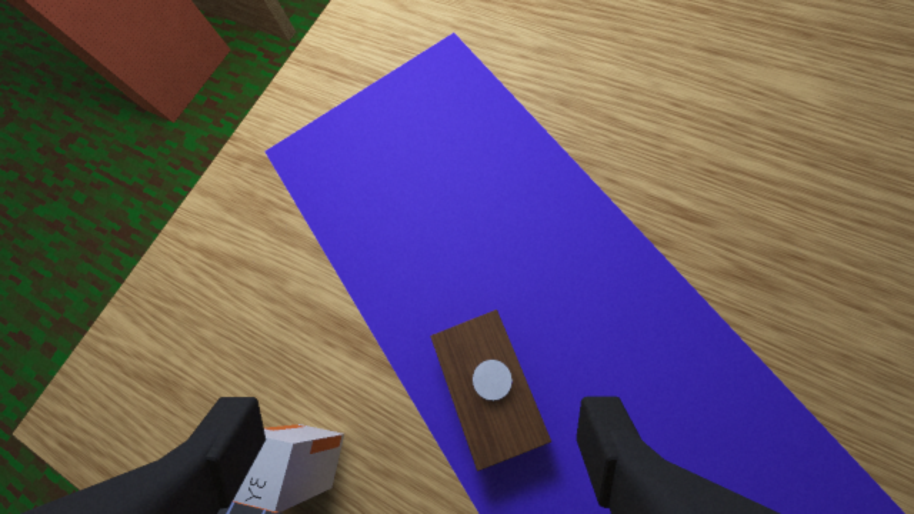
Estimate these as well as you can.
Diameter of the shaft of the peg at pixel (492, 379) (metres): 0.028
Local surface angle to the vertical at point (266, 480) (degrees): 90
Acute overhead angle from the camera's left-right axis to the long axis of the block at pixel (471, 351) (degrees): 70
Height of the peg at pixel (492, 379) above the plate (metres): 0.006
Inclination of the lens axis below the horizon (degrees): 70
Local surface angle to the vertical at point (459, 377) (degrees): 90
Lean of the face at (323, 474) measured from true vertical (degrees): 0
